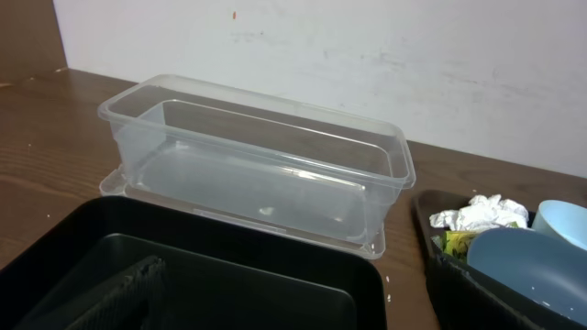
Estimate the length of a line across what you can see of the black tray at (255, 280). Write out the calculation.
Real size ≈ 26.7 cm
Edges: (12, 263), (368, 263)
Size in the image = 368 − 12 = 356 px
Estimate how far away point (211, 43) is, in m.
0.564
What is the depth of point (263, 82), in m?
0.590
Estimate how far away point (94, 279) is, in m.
0.249
